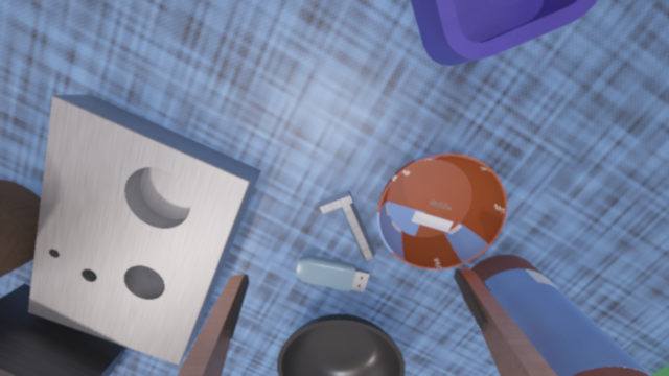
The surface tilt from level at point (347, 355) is 0°.
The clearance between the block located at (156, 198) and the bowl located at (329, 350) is 2 in.
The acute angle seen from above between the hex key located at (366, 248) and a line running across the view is 67°.
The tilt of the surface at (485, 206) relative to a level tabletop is 70°.
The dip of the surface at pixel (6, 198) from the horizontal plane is 90°.
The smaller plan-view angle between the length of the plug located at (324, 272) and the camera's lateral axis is 13°.
